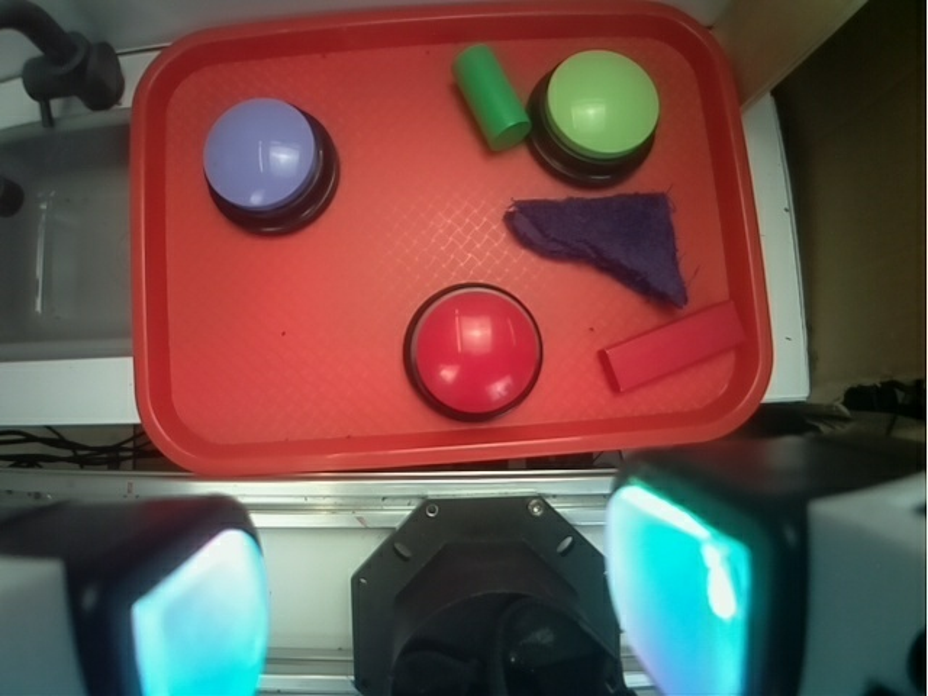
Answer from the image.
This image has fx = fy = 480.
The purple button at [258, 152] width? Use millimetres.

I'd say 71 mm.

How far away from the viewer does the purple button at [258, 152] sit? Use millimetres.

Around 285 mm.

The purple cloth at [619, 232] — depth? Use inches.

11.9 in, roughly.

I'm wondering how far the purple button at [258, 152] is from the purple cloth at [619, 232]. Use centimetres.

Around 23.0 cm.

